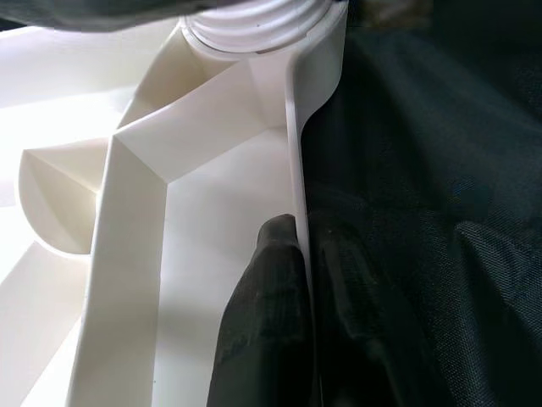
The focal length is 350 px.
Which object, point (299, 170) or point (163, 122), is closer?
point (299, 170)

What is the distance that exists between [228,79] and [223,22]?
2.0 centimetres

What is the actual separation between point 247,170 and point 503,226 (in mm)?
91

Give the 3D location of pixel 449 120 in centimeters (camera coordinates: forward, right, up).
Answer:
(11.8, 6.1, 2.8)

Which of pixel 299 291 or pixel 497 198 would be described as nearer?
pixel 299 291

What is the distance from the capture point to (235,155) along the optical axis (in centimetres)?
14.7

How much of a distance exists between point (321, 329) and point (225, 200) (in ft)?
0.282

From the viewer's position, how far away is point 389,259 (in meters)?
0.102

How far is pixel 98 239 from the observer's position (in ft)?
0.355

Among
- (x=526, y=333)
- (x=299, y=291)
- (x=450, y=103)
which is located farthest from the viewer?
(x=450, y=103)

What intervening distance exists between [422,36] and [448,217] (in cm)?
7.7

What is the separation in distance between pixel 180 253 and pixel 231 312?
75 millimetres

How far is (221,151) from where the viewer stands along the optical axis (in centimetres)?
14.8

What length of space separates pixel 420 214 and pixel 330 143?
4.0 centimetres

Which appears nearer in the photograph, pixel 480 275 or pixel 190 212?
pixel 480 275

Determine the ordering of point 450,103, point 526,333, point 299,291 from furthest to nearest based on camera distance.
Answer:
1. point 450,103
2. point 526,333
3. point 299,291

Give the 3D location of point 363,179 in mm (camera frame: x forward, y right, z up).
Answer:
(116, 31, 8)

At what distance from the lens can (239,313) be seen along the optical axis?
0.202 feet

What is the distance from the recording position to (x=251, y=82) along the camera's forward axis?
127mm

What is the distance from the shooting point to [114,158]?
127 mm

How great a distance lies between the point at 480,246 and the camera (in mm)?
98

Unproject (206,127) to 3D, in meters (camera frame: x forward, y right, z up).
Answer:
(0.136, -0.026, 0.030)

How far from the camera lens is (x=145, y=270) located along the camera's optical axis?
125mm
